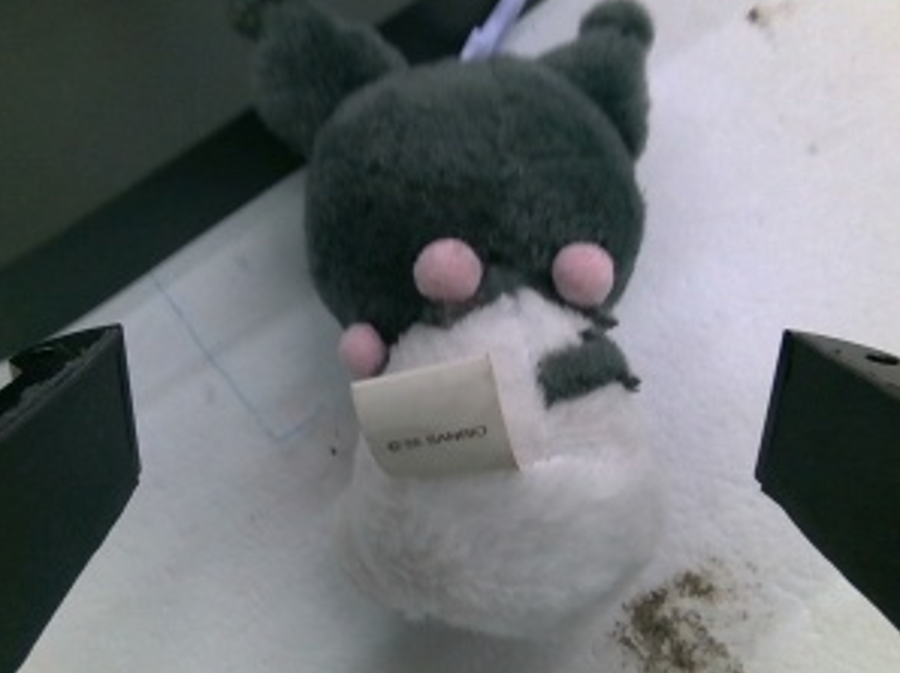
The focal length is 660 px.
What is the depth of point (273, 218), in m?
0.17
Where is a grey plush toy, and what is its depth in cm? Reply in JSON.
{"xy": [472, 188], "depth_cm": 10.4}
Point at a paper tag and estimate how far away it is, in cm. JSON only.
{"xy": [430, 421], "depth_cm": 8.2}
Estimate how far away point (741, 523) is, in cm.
13.1
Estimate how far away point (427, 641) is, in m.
0.13
